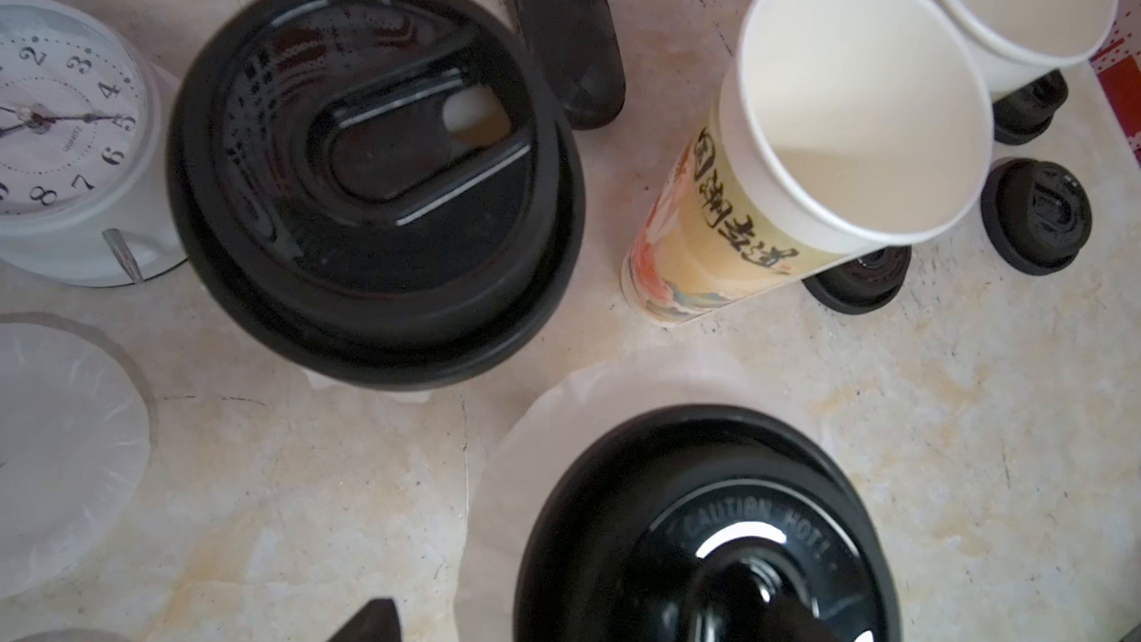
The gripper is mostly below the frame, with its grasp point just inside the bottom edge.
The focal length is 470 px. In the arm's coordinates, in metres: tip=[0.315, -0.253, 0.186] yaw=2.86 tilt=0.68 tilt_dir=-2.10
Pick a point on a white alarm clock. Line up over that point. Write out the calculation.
White alarm clock: at (37, 105)
Spot straight below the gripper: (578, 623)
Offset right in the picture ≈ -0.221 m
Offset up in the picture ≈ 0.177 m
Picture right, in the arm's axes = (cos(yaw), sin(yaw)) = (cos(2.86), sin(2.86)) = (-0.961, 0.278)
Picture up, in the arm's axes = (-sin(yaw), cos(yaw)) = (-0.278, -0.961)
Move = offset right × picture right + offset up × picture up = -0.221 × (-0.961, 0.278) + 0.177 × (-0.278, -0.961) = (0.163, -0.232) m
New position = tip + move = (0.315, -0.253) + (0.163, -0.232) = (0.478, -0.485) m
Length of the move = √(0.163² + (-0.232)²) = 0.284 m
Already lined up (within 0.02 m)? 0.284 ≥ 0.02, so no
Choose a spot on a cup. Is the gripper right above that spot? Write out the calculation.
Cup: at (836, 70)
Spot straight below the gripper: (578, 623)
Offset right in the picture ≈ 0.100 m
Offset up in the picture ≈ 0.158 m
Picture right, in the arm's axes = (cos(yaw), sin(yaw)) = (cos(2.86), sin(2.86)) = (-0.961, 0.278)
Picture up, in the arm's axes = (-sin(yaw), cos(yaw)) = (-0.278, -0.961)
Move = offset right × picture right + offset up × picture up = 0.100 × (-0.961, 0.278) + 0.158 × (-0.278, -0.961) = (-0.140, -0.124) m
New position = tip + move = (0.315, -0.253) + (-0.140, -0.124) = (0.175, -0.377) m
Length of the move = √((-0.140)² + (-0.124)²) = 0.187 m
Lined up (within 0.02 m)? 0.187 ≥ 0.02, so no
